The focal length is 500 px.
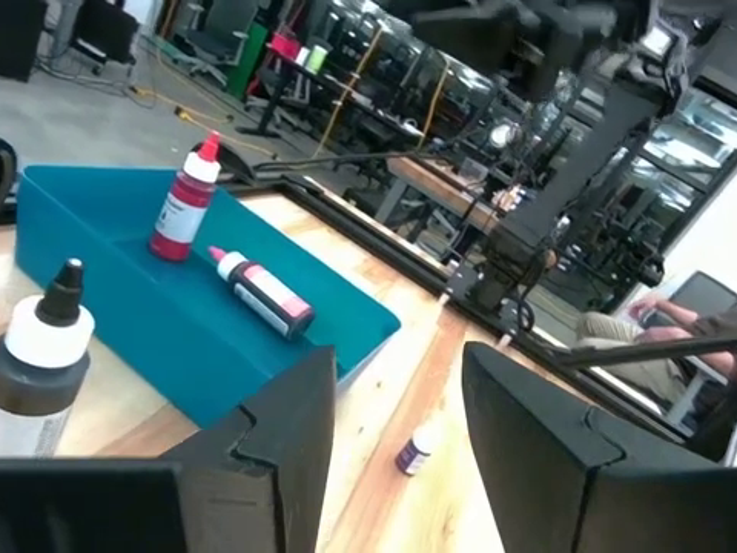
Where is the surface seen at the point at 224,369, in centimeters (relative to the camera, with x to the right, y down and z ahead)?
(-8.2, 5.3, 28.0)

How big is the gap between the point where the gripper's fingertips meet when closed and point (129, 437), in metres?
0.227

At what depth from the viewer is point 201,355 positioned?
28.4cm

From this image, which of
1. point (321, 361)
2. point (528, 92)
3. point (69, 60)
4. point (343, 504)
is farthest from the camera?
point (69, 60)

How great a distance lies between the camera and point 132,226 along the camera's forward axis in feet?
1.463

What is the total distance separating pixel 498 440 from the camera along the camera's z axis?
0.084 m

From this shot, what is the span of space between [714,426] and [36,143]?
2.836 metres

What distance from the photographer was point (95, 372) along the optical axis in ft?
0.978

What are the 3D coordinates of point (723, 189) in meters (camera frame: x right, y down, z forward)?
(2.649, -0.646, 3.738)

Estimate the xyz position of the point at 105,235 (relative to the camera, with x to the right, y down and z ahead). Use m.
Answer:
(-0.225, -0.035, 0.419)

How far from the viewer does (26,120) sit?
8.232ft

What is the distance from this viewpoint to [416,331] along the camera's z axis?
1.998ft

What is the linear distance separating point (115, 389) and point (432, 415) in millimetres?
276

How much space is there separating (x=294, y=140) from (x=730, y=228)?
134.57 inches

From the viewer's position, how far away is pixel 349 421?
0.391m

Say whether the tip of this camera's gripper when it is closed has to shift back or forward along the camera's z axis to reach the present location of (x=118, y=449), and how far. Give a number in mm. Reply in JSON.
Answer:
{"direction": "forward", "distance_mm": 154}

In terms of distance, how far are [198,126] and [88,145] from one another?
1.269 metres

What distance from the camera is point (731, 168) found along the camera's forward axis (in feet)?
12.321

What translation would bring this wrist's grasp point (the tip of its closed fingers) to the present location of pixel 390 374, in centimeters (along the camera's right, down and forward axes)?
(1.4, 7.5, 37.8)

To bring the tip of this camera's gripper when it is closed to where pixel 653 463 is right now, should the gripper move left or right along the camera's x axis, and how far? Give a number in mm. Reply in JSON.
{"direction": "right", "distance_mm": 25}

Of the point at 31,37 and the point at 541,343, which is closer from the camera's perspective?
the point at 541,343

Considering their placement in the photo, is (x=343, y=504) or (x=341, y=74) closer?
(x=343, y=504)

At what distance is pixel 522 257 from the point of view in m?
0.702

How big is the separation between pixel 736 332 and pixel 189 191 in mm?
720

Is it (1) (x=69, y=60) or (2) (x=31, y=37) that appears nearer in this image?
(2) (x=31, y=37)

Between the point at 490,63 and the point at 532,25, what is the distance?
0.126ft

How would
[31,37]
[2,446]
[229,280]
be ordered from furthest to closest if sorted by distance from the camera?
[31,37] > [229,280] > [2,446]
